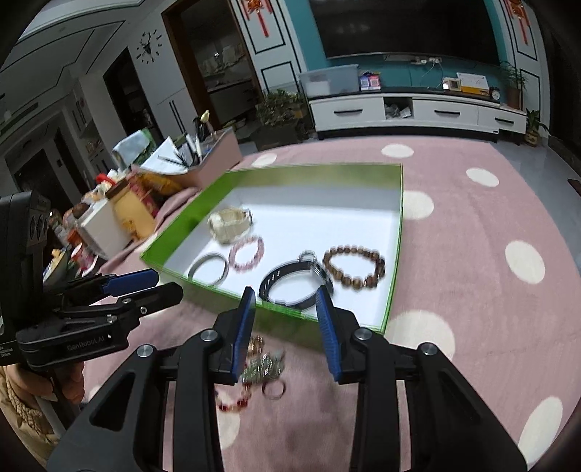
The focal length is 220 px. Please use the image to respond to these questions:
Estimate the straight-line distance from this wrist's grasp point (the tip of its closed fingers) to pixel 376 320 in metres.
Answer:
0.10

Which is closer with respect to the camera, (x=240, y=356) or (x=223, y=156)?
(x=240, y=356)

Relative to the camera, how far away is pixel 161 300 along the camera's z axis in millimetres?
142

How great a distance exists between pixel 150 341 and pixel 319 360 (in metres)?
0.21

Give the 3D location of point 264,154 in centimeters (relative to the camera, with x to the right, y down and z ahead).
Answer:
(-6.4, -22.0, 57.6)

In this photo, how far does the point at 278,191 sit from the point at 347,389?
280 mm

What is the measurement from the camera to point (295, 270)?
238 millimetres

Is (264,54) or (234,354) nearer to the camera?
(234,354)

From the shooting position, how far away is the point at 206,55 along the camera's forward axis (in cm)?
293.8

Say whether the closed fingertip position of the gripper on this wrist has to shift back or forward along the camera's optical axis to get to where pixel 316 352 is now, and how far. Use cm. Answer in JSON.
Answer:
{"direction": "forward", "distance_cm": 4.6}

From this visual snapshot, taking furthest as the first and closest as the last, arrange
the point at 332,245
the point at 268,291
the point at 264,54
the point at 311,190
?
the point at 264,54 → the point at 311,190 → the point at 332,245 → the point at 268,291

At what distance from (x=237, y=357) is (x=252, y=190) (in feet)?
1.04

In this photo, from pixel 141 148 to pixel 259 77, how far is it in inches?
68.98

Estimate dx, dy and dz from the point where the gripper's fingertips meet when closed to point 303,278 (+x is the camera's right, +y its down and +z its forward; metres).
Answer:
(0.016, 0.010, 0.110)

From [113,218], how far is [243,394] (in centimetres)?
47.2

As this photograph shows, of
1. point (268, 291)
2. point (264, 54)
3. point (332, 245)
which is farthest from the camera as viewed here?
point (264, 54)

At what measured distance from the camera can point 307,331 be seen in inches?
5.64

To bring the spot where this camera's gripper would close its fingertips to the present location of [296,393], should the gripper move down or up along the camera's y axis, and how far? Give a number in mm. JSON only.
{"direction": "down", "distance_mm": 93}

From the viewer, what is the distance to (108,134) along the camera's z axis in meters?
2.43

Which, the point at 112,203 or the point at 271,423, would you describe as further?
the point at 112,203

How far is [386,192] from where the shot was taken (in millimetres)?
261

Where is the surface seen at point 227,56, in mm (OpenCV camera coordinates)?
(-1076, -3231, 2955)

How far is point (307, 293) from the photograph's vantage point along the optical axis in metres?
0.22

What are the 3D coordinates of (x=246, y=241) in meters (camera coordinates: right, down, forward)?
(-0.058, 0.008, 0.314)

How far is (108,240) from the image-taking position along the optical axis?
1.285 ft

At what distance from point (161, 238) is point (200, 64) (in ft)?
14.19

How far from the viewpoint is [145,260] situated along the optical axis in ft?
0.74
